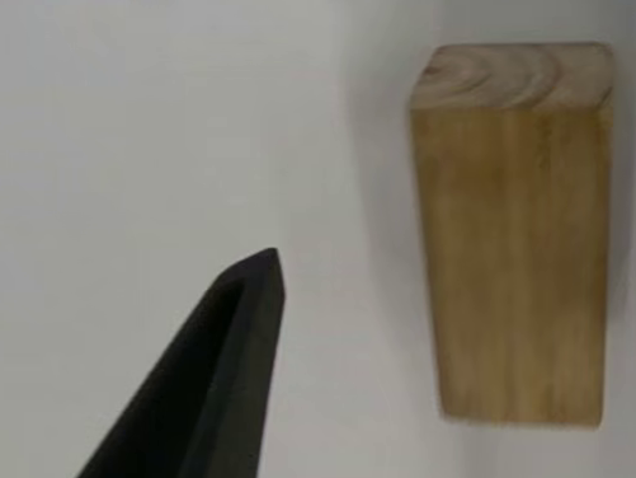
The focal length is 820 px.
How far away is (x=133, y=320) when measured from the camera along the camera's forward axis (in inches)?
7.94

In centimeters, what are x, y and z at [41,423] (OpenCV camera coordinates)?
(-7.3, 5.0, 23.4)

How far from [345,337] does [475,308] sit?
0.060 metres

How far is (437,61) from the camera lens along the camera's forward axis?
0.135 m

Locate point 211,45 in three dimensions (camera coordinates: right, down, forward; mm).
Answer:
(-18, -35, 158)

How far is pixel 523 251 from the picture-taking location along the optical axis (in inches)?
4.66

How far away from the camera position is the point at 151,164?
176mm

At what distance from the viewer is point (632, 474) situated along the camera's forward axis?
0.178 m

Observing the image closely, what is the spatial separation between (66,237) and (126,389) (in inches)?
1.75

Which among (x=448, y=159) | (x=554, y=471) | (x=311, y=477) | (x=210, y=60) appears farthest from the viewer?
(x=311, y=477)

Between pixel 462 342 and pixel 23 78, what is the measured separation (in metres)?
0.103

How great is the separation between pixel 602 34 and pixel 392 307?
7.2 cm

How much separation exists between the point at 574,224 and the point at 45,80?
4.35 inches

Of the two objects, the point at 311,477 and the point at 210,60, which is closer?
the point at 210,60

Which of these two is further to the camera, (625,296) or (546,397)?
(625,296)

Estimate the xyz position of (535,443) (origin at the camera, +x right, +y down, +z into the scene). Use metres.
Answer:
(0.050, 0.047, 0.183)

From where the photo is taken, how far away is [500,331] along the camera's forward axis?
0.420 ft

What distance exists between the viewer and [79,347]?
0.213m

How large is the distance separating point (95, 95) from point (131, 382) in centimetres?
7.5

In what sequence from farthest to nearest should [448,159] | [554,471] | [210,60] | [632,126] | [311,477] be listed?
[311,477] > [554,471] > [210,60] > [632,126] > [448,159]

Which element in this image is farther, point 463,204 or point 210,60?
point 210,60

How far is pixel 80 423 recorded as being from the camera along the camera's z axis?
0.750ft

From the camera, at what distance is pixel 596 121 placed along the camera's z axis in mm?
109
